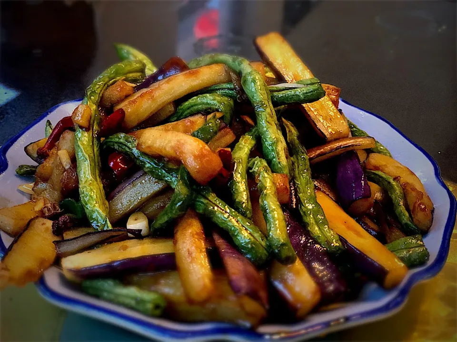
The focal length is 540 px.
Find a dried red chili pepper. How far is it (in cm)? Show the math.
Pixel: (54, 136)
Edges: (39, 157), (70, 116)
Apparent size = sqrt((70 - 39)^2 + (157 - 116)^2) = 51 px
Real size: about 2.8 cm
Depth = focal length * real size / apparent size = 540 * 2.8 / 51 = 29.6 cm
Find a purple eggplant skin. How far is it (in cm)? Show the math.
Pixel: (134, 266)
Edges: (71, 273), (215, 254)
Apparent size = sqrt((215 - 71)^2 + (273 - 254)^2) = 145 px
Real size: about 5.9 cm
Depth = focal length * real size / apparent size = 540 * 5.9 / 145 = 22.0 cm
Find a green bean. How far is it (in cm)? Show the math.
Pixel: (93, 146)
Edges: (92, 225), (109, 67)
Apparent size = sqrt((109 - 92)^2 + (225 - 67)^2) = 159 px
Real size: about 7.5 cm
Depth = focal length * real size / apparent size = 540 * 7.5 / 159 = 25.5 cm
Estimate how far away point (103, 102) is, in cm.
27.8
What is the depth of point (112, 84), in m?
0.286
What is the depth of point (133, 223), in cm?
24.4
